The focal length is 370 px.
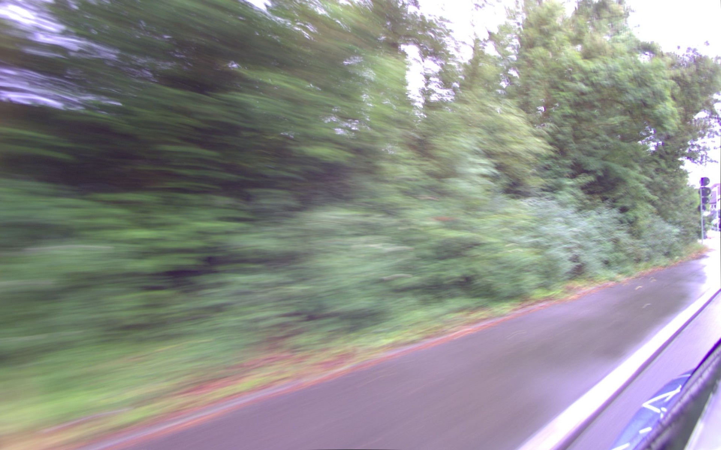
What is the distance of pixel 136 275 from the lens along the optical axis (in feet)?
11.0

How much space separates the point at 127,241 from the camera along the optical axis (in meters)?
3.39

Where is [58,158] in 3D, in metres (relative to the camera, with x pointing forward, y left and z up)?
(4.05, 3.22, 0.65)

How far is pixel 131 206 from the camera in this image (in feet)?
11.4

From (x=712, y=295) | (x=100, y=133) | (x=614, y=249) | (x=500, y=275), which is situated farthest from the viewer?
(x=614, y=249)

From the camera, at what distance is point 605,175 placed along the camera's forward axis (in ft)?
42.9

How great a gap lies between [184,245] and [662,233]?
17637 mm

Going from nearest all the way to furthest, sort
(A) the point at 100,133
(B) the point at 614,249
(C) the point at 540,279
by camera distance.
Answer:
(A) the point at 100,133 → (C) the point at 540,279 → (B) the point at 614,249

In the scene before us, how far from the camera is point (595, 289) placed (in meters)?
8.15

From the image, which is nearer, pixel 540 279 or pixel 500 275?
pixel 500 275

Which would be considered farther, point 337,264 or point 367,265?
point 337,264

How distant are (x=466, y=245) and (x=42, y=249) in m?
5.60

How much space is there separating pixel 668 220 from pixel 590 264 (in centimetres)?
1007

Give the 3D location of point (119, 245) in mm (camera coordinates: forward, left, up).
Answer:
(3456, 2185, -223)

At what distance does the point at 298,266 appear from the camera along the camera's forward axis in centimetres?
455

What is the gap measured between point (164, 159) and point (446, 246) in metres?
5.06

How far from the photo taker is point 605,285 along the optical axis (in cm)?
869

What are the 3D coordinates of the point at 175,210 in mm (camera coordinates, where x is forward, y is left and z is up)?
(3924, 1893, 103)

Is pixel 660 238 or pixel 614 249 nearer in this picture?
pixel 614 249

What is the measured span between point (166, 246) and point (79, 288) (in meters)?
1.30

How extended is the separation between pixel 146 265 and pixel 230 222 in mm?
1180

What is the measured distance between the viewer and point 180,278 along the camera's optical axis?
4487mm

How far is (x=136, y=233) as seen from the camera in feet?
11.0
